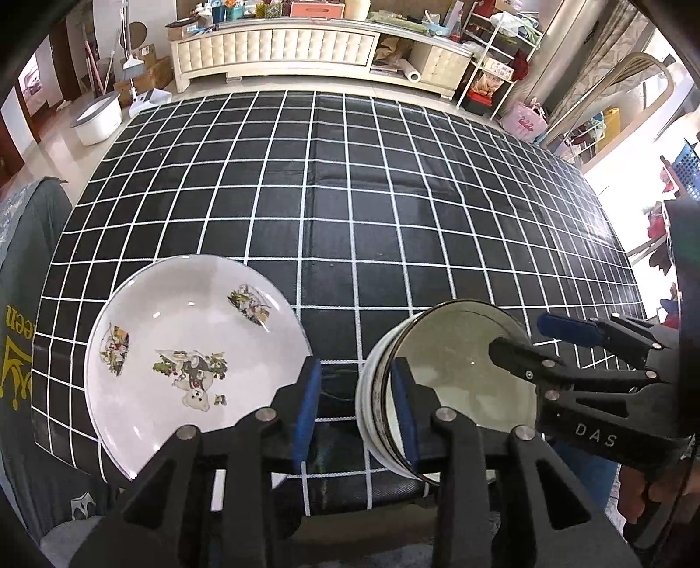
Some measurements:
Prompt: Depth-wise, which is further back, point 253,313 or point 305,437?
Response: point 253,313

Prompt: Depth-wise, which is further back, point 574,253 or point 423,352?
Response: point 574,253

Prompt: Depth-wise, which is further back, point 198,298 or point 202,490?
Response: point 198,298

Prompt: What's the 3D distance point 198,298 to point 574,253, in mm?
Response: 538

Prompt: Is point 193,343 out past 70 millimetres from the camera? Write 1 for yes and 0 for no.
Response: 1

